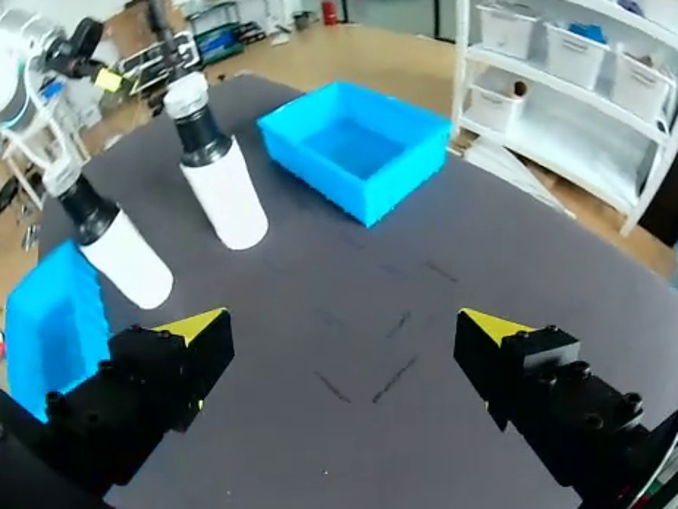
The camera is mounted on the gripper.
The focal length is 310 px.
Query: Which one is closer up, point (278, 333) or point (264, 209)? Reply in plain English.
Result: The nearer one is point (278, 333).
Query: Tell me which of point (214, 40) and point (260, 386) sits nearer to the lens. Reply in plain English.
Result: Point (260, 386) is closest.
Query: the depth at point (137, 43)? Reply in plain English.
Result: That's 246.4 cm.
